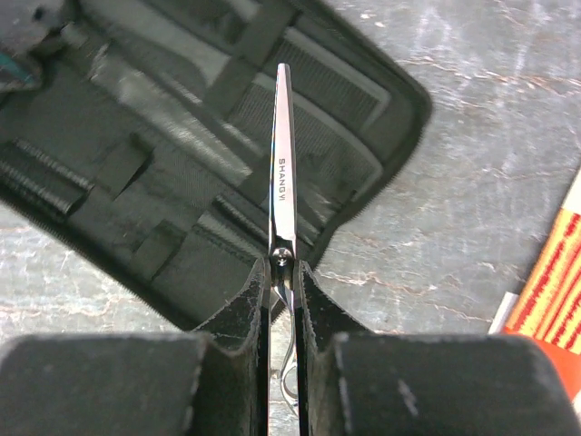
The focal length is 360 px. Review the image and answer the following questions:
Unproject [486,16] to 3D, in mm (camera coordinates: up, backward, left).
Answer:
(130, -225, -127)

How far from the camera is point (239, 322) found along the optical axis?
8.4cm

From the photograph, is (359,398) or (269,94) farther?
(269,94)

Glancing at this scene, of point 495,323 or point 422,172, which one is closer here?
point 422,172

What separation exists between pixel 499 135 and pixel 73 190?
28.3 centimetres

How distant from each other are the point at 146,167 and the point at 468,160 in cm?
21.4

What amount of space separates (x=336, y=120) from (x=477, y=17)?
11.5 cm

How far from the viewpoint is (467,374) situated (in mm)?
32

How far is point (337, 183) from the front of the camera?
23.0 cm

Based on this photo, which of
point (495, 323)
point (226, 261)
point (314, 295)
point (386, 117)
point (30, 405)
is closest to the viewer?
point (30, 405)

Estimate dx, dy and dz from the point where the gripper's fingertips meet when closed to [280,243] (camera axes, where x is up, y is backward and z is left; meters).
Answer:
(0.011, 0.007, 0.001)

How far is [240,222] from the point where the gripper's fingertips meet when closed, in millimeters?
92

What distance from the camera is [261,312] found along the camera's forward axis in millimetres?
92

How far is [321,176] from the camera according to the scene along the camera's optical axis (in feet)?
0.753

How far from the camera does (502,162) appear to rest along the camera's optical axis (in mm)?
242

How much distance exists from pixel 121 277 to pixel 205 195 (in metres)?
0.077

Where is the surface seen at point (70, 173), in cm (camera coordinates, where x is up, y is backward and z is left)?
(2.9, -22.4, 13.9)

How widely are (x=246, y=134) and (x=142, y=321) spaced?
0.500 feet

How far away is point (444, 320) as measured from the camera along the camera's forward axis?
0.261m

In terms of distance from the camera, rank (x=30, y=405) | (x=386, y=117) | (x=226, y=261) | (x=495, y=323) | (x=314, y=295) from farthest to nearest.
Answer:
(x=495, y=323), (x=226, y=261), (x=386, y=117), (x=314, y=295), (x=30, y=405)

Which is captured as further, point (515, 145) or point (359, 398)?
point (515, 145)

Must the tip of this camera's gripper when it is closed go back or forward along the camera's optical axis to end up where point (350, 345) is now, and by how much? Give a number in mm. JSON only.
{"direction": "back", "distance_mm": 115}

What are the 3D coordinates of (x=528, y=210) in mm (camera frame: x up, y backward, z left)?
(6, -248, -169)

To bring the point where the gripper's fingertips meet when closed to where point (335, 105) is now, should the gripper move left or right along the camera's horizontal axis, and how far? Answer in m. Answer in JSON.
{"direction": "right", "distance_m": 0.030}

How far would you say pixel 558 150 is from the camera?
0.792 feet

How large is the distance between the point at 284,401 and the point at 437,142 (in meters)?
0.220

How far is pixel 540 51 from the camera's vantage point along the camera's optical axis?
230mm
